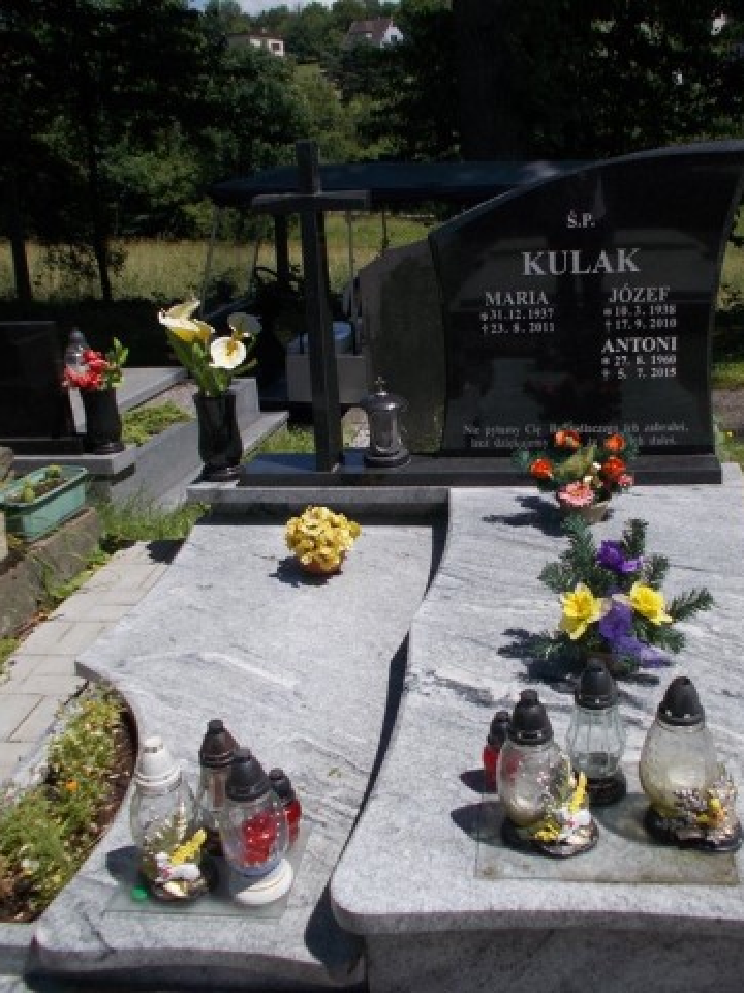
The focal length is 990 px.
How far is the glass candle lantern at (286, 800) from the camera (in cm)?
190.4
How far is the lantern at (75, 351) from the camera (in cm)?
462.0
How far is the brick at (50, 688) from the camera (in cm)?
270.7
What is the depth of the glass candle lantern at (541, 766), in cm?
170.0
